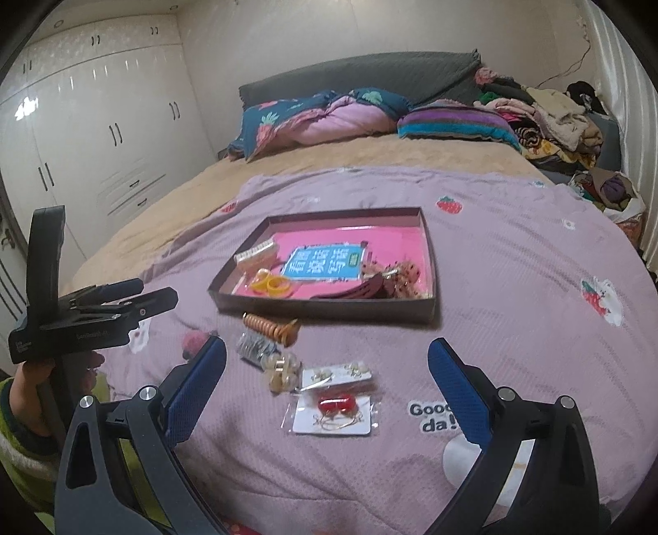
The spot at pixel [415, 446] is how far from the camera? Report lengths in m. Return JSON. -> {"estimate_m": 0.168}
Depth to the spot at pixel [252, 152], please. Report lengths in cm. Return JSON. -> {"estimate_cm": 135.5}
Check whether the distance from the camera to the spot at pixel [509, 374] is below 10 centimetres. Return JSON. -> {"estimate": false}
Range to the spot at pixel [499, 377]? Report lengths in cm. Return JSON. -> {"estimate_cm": 19.0}
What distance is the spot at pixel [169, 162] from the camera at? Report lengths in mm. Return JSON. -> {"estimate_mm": 2087}
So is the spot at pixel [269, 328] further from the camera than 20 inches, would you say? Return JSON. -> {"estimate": false}
